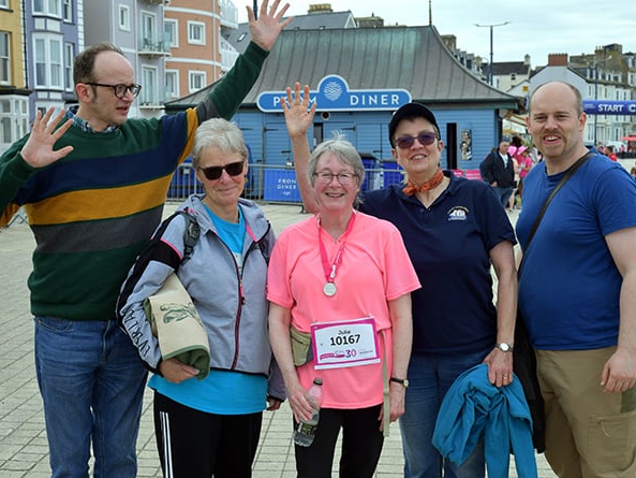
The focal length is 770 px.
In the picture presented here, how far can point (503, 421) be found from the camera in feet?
10.5

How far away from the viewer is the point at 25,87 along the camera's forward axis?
122ft

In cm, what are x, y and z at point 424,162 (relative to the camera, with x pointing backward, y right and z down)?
(-330, 45, -32)

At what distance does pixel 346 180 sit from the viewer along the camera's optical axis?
10.3 ft

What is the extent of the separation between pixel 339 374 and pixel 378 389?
171mm

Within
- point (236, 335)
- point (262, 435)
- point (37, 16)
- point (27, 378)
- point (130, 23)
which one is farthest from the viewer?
point (130, 23)

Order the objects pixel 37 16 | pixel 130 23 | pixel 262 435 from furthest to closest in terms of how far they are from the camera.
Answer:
pixel 130 23 > pixel 37 16 > pixel 262 435

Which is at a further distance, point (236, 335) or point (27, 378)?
point (27, 378)

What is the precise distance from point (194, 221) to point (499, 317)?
1.33 metres

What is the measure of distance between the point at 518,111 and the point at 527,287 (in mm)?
24383

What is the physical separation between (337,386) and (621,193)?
4.45 feet

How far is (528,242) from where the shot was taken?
3353 mm

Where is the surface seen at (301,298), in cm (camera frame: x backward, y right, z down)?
(-306, -6, 23)

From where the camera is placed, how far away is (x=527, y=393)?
3314 millimetres

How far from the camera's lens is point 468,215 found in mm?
3255

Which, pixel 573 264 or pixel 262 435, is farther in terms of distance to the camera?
pixel 262 435

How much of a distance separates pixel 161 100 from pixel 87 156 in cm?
4978

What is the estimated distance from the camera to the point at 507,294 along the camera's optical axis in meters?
3.25

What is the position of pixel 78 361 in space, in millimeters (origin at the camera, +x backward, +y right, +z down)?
(-3123, -966, 494)

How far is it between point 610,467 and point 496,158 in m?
15.8

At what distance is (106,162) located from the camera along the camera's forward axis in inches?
123

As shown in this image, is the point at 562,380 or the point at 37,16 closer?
the point at 562,380

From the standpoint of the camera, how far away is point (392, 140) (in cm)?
342
